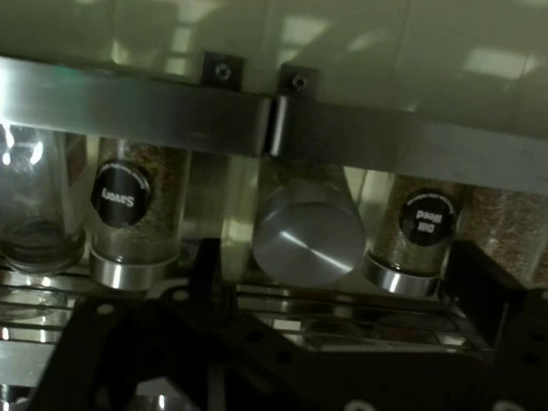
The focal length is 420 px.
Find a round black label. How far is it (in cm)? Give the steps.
Position in the image: (427, 212)
Edges: (427, 189), (427, 245)
Apparent size = 245 - 189 = 56 px
Real size ≈ 3.1 cm
Depth = focal length × real size / apparent size = 420 × 3.1 / 56 = 23.2 cm
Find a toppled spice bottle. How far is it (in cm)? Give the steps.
Position in the image: (140, 183)
Edges: (96, 211), (180, 221)
Apparent size = √((180 - 96)² + (221 - 211)²) = 85 px
Real size ≈ 3.9 cm
Depth = focal length × real size / apparent size = 420 × 3.9 / 85 = 19.3 cm
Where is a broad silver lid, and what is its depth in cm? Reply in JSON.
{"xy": [399, 283], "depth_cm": 23.7}
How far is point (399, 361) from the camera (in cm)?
9.2
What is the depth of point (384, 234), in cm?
24.1
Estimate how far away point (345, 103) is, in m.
0.253
